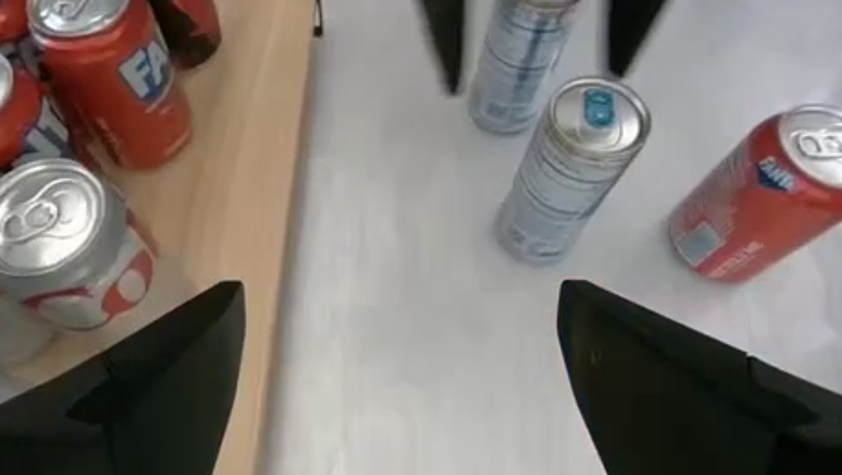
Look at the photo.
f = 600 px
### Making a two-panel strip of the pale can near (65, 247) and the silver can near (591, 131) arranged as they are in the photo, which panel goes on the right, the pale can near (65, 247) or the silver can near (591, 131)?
the silver can

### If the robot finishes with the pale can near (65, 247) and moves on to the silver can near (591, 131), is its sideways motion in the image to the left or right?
right

